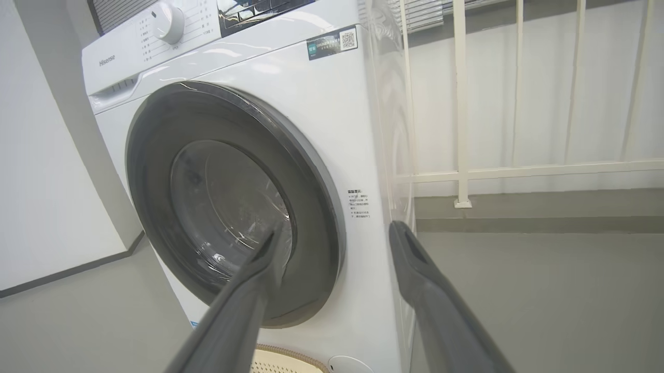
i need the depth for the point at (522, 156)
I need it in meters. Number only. 1.129
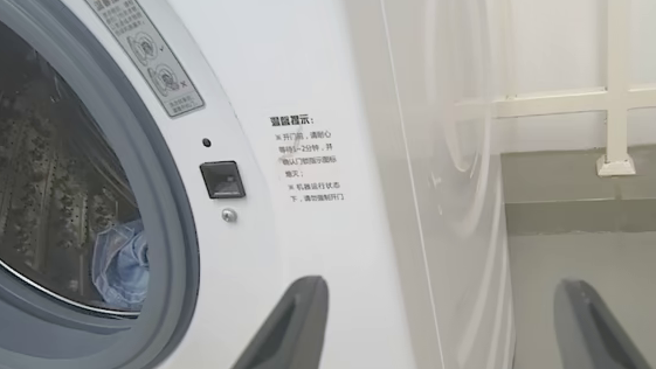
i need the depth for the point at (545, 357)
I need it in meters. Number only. 0.767
